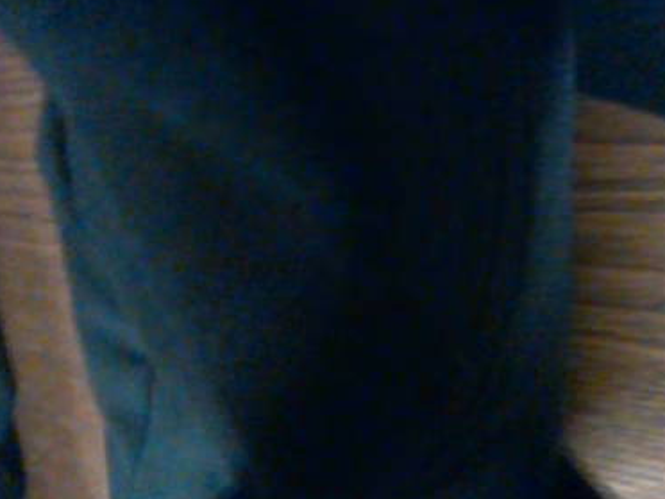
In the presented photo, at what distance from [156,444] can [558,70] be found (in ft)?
0.43

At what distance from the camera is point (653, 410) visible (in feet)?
0.29

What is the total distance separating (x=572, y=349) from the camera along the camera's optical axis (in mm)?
95

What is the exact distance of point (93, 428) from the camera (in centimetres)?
17.9

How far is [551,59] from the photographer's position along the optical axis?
0.285 feet

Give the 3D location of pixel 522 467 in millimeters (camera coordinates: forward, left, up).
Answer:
(76, -26, -30)

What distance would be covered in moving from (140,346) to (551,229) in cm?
10.8

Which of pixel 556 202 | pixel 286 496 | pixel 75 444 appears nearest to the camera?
pixel 286 496

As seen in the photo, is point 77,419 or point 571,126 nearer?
point 571,126

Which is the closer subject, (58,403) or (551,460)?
(551,460)

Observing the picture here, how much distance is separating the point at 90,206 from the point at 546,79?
11.8cm

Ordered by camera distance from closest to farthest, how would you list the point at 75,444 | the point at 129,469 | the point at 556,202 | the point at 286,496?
the point at 286,496
the point at 556,202
the point at 129,469
the point at 75,444

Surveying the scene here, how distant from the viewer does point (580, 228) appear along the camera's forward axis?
9.0 cm

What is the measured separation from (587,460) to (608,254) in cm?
3.7

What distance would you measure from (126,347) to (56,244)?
0.04 m

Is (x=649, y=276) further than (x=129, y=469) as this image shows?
No

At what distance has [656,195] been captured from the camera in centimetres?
8.3

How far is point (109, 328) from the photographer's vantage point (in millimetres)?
162

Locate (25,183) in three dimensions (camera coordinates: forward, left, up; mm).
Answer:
(178, 86, 19)

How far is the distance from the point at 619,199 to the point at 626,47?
0.91 inches

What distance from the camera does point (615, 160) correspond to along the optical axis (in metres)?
0.09

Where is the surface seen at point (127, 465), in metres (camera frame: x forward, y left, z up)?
(0.167, 0.054, -0.058)

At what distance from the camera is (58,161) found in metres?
0.16
